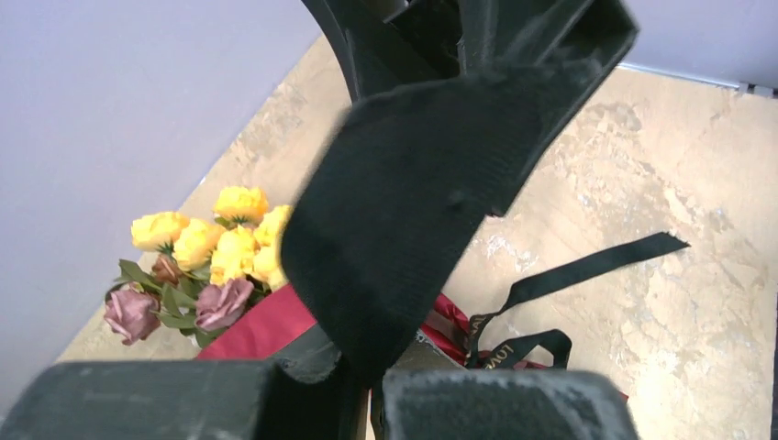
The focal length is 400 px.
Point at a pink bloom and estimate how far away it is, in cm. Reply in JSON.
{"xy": [222, 300], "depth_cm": 34.8}
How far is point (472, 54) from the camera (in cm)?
12.7
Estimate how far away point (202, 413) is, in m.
0.030
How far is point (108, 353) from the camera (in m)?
0.462
